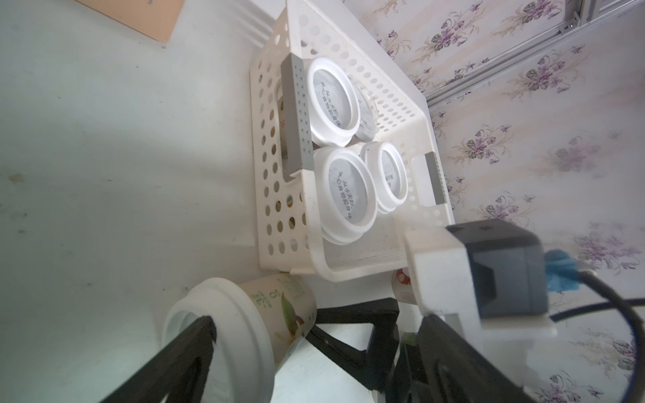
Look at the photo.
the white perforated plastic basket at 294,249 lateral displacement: 1.7 centimetres left
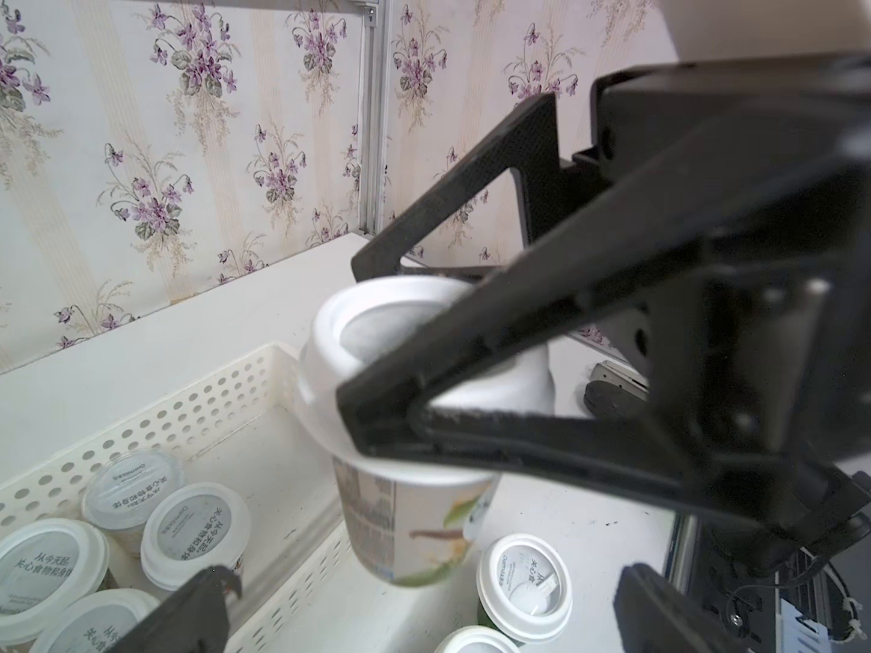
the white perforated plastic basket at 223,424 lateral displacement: 21.8 centimetres left
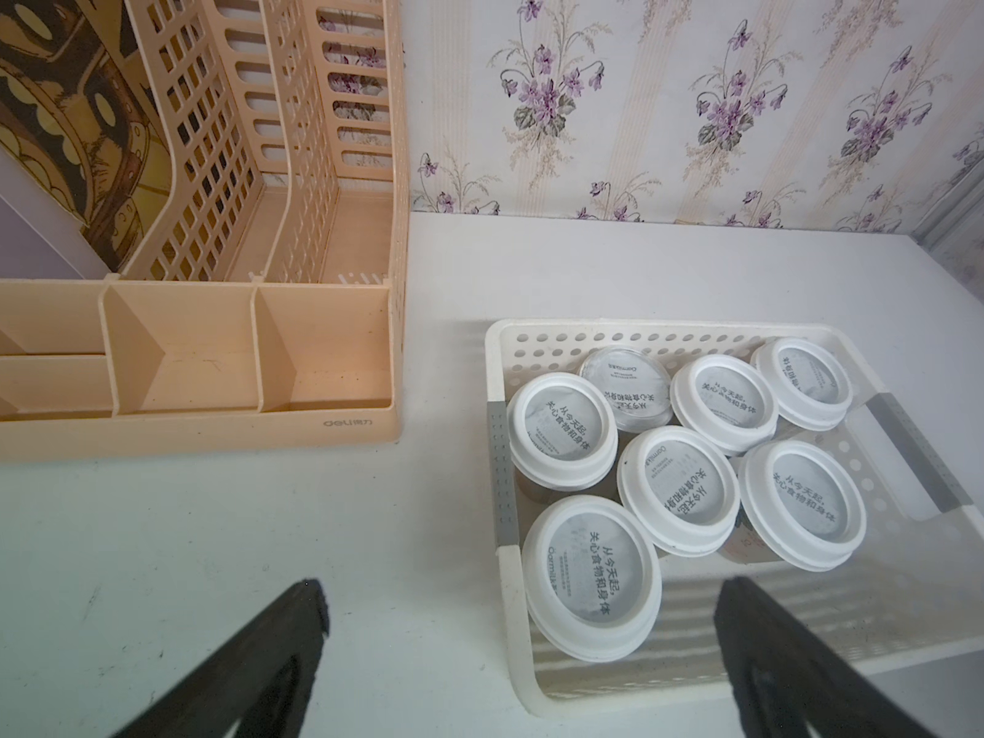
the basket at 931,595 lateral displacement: 26.2 centimetres right
